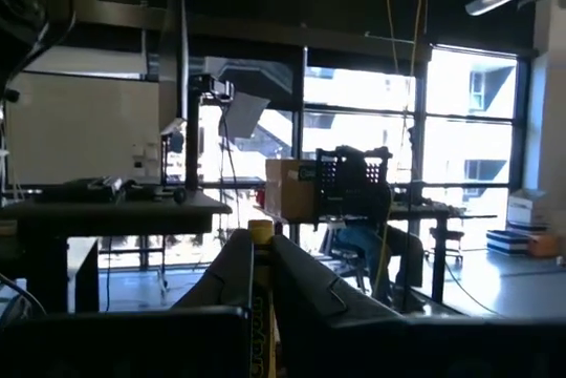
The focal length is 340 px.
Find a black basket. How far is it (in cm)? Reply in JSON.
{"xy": [352, 194], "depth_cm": 206.7}
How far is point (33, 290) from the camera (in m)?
0.648
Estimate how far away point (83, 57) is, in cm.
290.3
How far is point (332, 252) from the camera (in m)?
3.023
